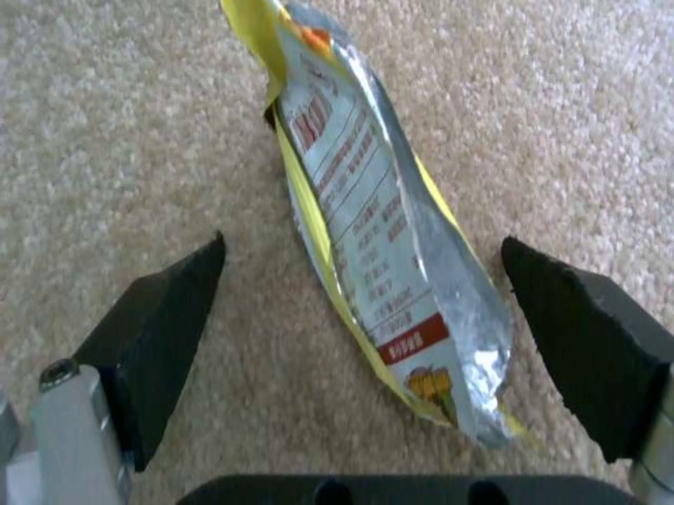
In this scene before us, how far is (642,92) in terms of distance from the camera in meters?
0.142

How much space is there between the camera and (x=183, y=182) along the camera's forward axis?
0.394 feet

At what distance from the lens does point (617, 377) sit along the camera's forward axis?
76 mm

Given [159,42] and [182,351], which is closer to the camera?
[182,351]

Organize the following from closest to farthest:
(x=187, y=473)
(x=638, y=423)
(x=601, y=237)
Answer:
(x=638, y=423)
(x=187, y=473)
(x=601, y=237)

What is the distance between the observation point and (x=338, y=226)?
0.310 feet

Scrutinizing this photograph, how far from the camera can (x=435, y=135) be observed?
12.9cm

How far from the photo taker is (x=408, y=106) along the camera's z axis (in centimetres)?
13.2

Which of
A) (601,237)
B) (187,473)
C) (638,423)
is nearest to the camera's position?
(638,423)

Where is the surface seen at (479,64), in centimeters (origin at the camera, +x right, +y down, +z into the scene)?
(5.8, -5.8, 14.0)

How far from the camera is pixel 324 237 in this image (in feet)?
0.317

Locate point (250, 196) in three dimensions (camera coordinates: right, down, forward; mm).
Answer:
(-30, -15, 119)

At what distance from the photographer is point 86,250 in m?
0.112

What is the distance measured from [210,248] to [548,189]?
12.0 cm

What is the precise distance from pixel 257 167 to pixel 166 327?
5.5 centimetres

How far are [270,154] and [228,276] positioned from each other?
0.037m

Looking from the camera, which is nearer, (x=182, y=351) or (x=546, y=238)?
(x=182, y=351)

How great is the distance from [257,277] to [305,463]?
4.5 centimetres

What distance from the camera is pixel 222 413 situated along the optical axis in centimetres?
10.0

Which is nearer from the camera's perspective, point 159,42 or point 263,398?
point 263,398

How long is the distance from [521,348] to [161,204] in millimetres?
125

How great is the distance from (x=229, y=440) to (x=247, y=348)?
20mm

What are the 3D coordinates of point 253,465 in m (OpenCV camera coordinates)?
(-0.024, 0.045, 0.096)
